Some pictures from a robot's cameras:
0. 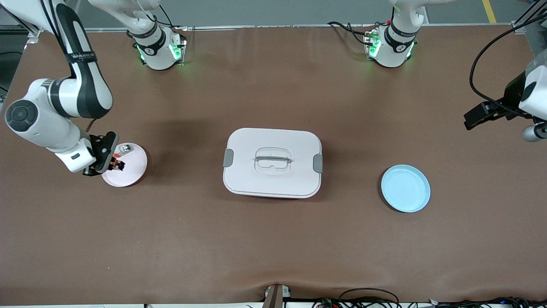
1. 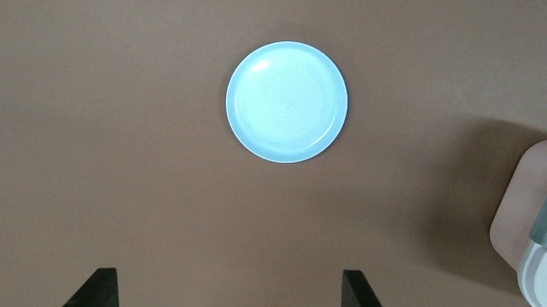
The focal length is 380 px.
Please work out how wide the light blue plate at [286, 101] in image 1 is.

Around 18.7 centimeters across.

